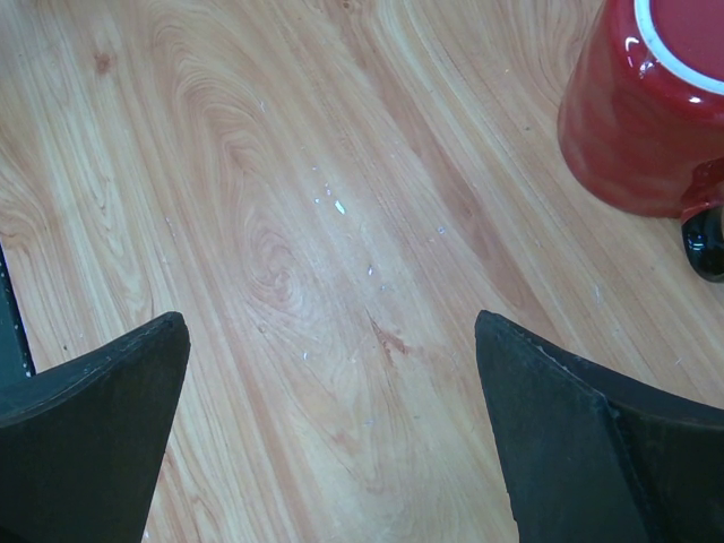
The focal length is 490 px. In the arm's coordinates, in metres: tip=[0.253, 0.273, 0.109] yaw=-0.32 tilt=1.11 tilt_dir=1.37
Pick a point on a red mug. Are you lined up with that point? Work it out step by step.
Red mug: pixel (688, 118)
Going straight down, the gripper lands at: (369, 345)
Gap right in the picture ~ 0.114 m
Gap up in the picture ~ 0.060 m
Picture right, in the arm's axes = (cos(yaw), sin(yaw)) = (cos(-0.32), sin(-0.32)) = (0.949, -0.315)
Picture up, in the arm's axes = (-sin(yaw), cos(yaw)) = (0.315, 0.949)
Move = gap right * picture right + gap up * picture up = 0.114 * (0.949, -0.315) + 0.060 * (0.315, 0.949) = (0.127, 0.021) m
New position = tip + move = (0.253, 0.273) + (0.127, 0.021) = (0.380, 0.294) m
Distance to move = sqrt(0.127**2 + 0.021**2) = 0.129 m
Lined up (within 0.02 m)? 0.129 >= 0.02, so no
